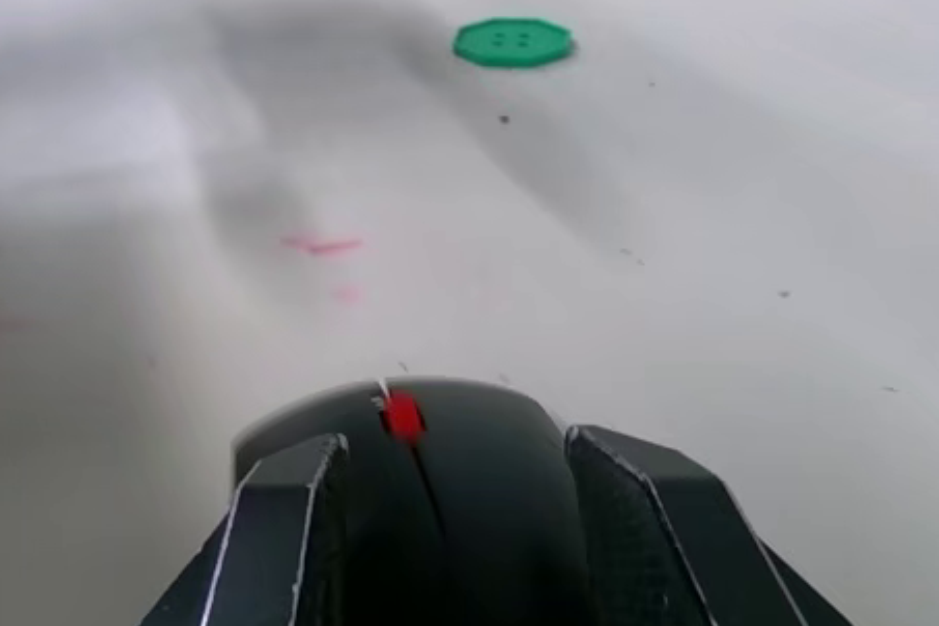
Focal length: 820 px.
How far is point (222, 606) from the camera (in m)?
0.063
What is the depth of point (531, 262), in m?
0.199
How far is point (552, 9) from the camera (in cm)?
33.6
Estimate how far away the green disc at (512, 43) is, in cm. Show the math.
Real size: about 4.3 cm
Opposite edges: (454, 43), (571, 43)
Size in pixels = 571 - 454 = 117 px
Distance = focal length * real size / size in pixels = 820 * 4.3 / 117 = 30.1 cm
